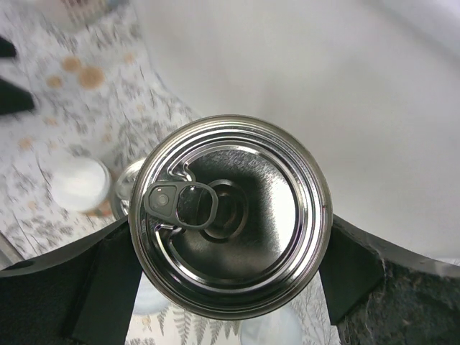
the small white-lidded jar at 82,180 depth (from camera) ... 322 mm
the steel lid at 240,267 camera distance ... 115 mm
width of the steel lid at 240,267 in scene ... 82 mm
